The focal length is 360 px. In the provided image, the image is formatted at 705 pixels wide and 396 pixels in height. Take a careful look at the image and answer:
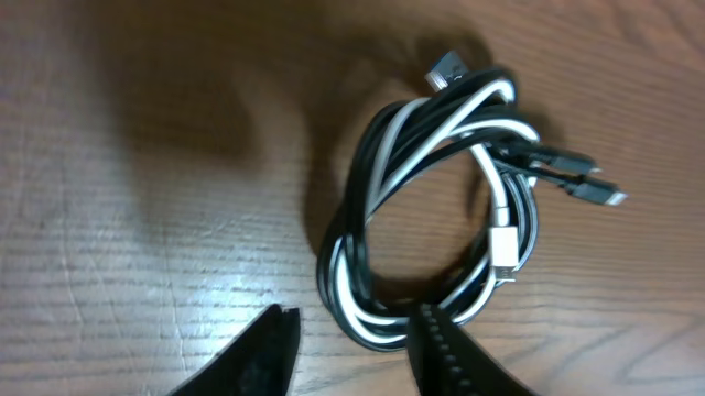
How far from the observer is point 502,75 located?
0.123m

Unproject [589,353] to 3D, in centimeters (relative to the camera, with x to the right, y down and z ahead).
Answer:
(17.1, 11.4, 25.9)

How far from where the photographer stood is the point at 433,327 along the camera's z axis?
8.0 centimetres

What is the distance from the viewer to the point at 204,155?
0.124 m

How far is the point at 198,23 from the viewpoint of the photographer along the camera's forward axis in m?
0.112

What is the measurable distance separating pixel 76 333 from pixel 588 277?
0.896ft

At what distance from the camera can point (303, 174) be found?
139 millimetres

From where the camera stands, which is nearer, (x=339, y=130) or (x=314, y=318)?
(x=339, y=130)

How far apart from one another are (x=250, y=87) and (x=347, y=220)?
2.28 inches

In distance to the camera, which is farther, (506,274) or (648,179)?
(648,179)

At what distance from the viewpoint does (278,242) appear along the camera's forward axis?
0.143m

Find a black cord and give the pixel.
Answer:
(358, 193)

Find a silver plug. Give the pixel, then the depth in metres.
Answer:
[447,69], 0.135 metres

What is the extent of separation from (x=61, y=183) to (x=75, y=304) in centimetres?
4.3

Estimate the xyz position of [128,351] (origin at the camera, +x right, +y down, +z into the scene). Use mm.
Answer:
(-85, 57, 133)

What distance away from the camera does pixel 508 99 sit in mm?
132

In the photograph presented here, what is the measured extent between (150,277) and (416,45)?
0.134 metres

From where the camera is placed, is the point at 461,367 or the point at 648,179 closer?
the point at 461,367

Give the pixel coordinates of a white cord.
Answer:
(380, 162)

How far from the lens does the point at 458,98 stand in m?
0.113
